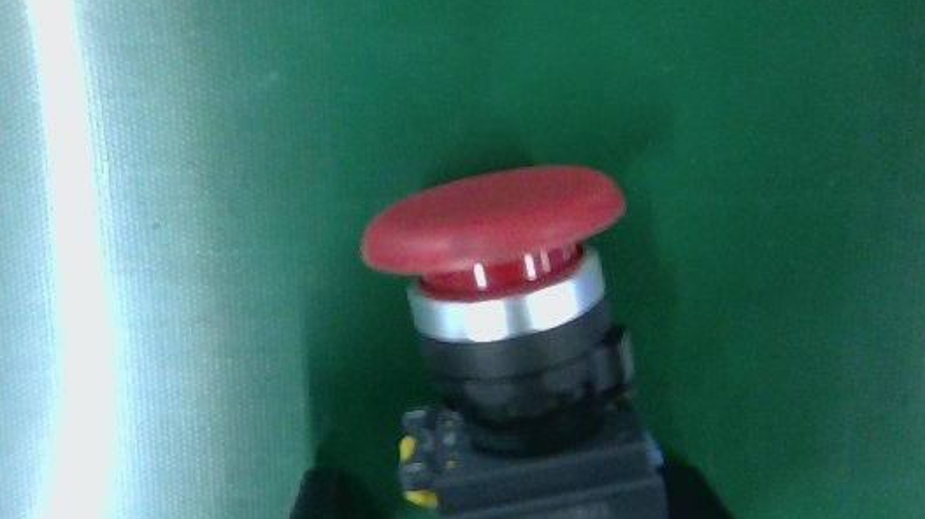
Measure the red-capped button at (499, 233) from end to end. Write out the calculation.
Actual size ≈ 4.0 cm
Edges: (364, 257), (623, 211)
Apparent size = √((623 - 364)² + (257 - 211)²) = 263 px
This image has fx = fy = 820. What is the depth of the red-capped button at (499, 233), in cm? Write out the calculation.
Depth = focal length · actual size / apparent size = 820 · 4.0 / 263 = 12.5 cm
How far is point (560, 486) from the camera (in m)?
0.12
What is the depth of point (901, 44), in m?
0.14
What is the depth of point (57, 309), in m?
0.15
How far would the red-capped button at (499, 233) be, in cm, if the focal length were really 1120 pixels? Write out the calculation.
Depth = focal length · actual size / apparent size = 1120 · 4.0 / 263 = 17.0 cm
